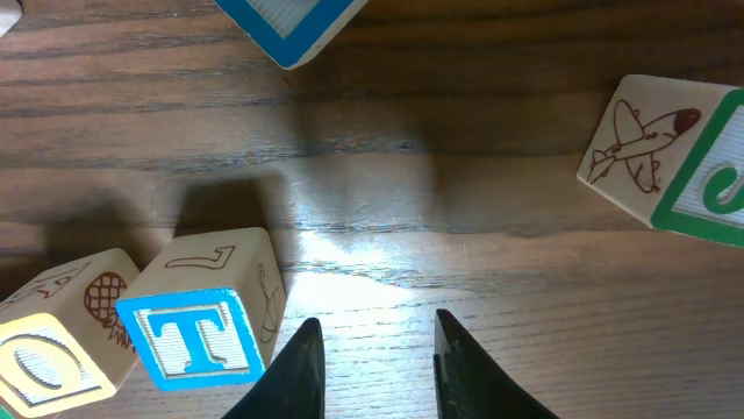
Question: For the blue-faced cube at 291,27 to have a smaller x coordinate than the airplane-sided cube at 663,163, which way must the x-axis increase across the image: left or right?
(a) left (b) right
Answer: (b) right

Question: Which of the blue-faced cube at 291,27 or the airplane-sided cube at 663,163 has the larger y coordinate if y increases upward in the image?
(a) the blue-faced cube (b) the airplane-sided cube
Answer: (a) the blue-faced cube

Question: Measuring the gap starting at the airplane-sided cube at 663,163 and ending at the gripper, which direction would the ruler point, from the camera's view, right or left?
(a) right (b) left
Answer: (b) left

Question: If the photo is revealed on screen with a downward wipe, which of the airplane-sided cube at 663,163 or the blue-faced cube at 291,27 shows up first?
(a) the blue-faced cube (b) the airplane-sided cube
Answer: (a) the blue-faced cube

